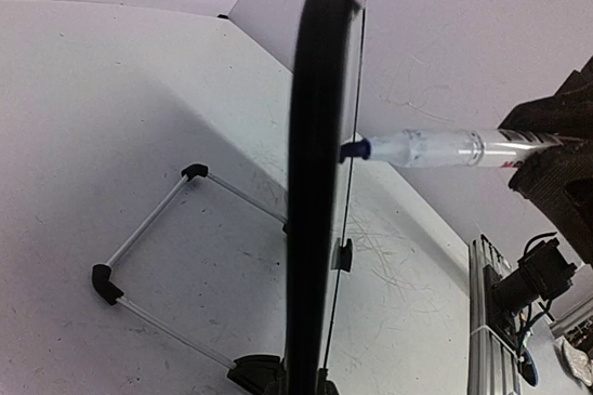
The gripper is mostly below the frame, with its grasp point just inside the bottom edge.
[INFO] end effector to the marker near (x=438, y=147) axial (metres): 0.017
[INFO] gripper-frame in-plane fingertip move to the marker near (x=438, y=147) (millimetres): 31 to the right; 64 up
